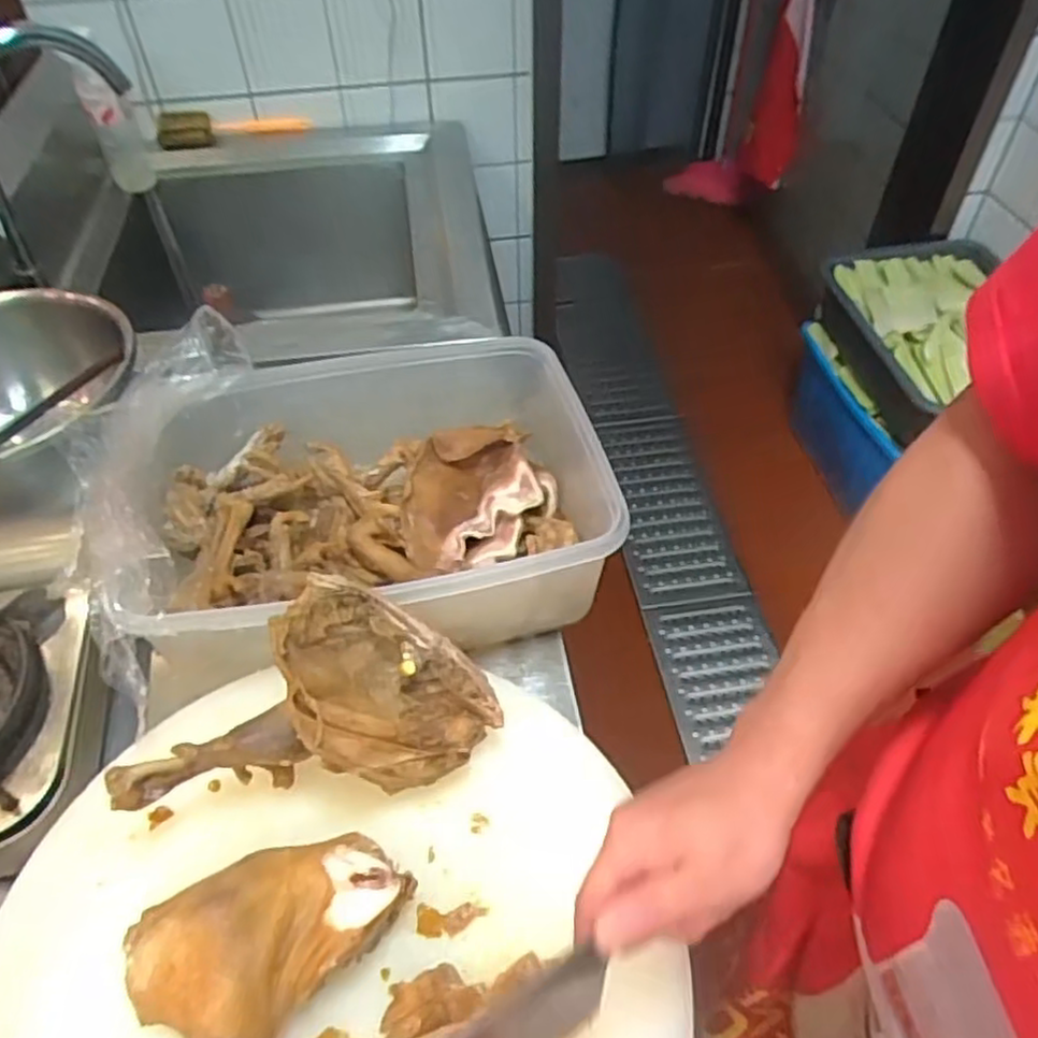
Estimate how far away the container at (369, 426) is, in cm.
65.8
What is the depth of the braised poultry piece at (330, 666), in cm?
49.5
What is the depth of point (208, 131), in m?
1.36
